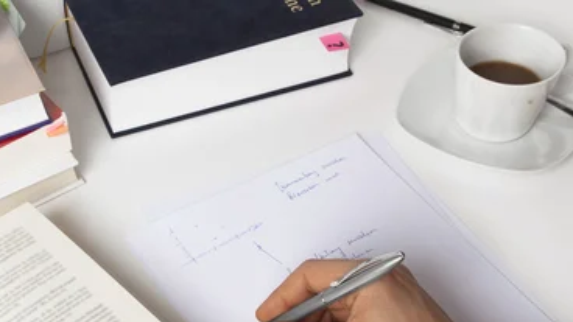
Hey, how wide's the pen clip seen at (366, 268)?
0.6 cm
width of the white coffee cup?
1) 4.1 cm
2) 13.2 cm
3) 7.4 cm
3) 7.4 cm
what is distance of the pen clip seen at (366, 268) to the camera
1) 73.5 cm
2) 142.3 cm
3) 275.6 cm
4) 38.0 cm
1) 73.5 cm
